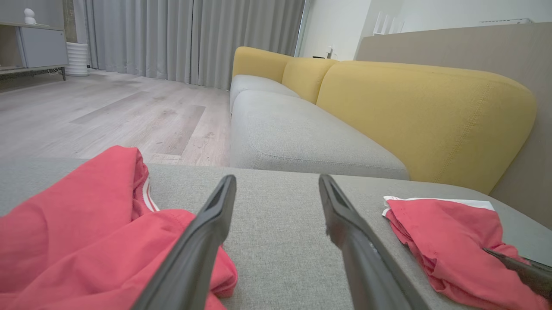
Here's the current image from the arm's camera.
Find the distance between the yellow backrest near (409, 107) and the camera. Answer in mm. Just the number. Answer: 777
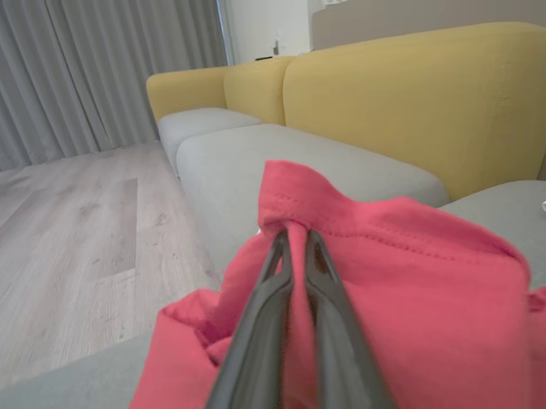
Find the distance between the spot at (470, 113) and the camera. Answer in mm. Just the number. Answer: 618
